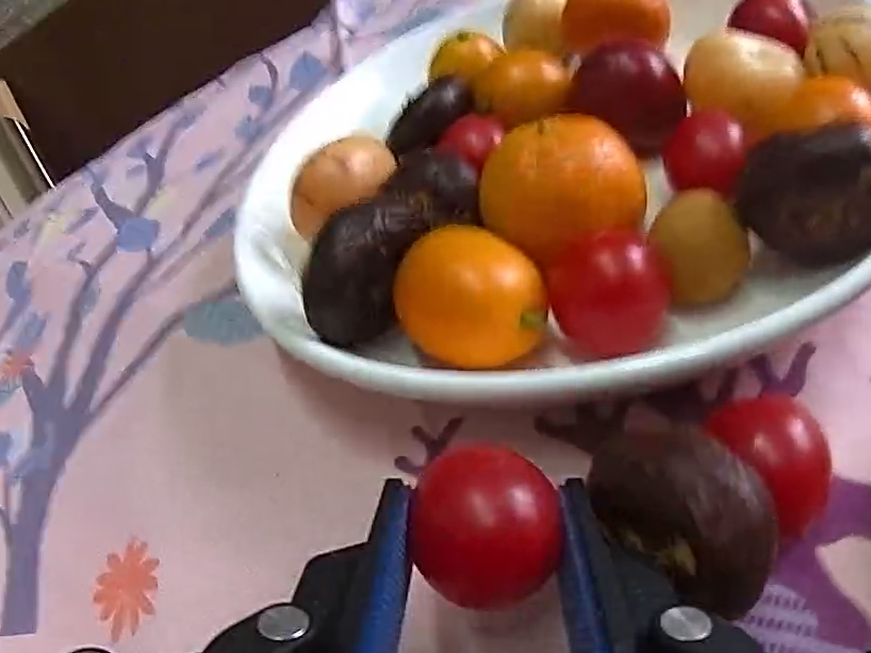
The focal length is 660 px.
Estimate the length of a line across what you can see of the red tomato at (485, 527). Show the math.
True size ≈ 2.9 cm
Opposite edges: (485, 445), (485, 608)
Size in the image = 608 - 445 = 163 px
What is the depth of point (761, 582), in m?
0.100
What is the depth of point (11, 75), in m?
0.825
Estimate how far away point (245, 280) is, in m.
0.194
